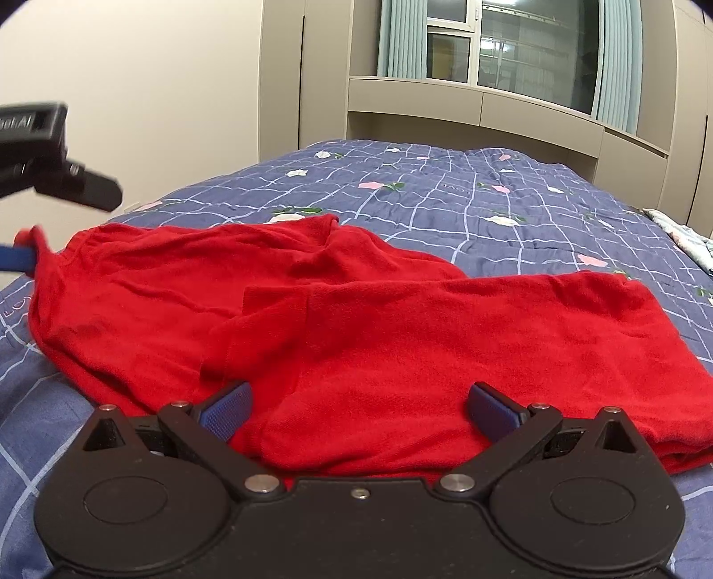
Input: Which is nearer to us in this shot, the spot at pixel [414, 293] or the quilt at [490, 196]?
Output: spot at pixel [414, 293]
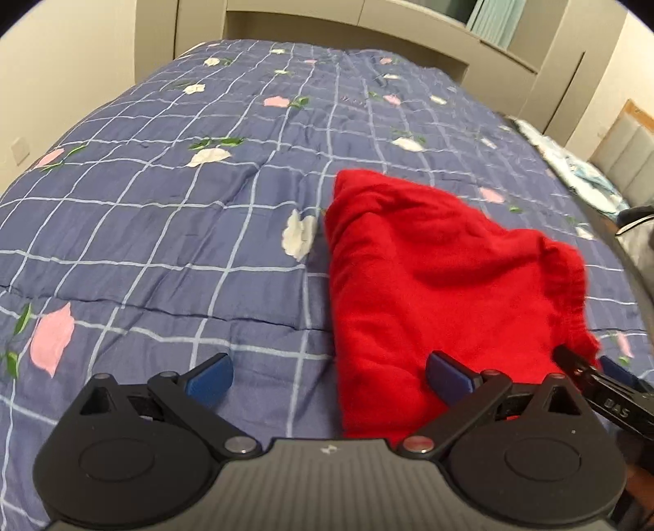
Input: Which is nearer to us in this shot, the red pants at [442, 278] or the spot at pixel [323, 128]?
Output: red pants at [442, 278]
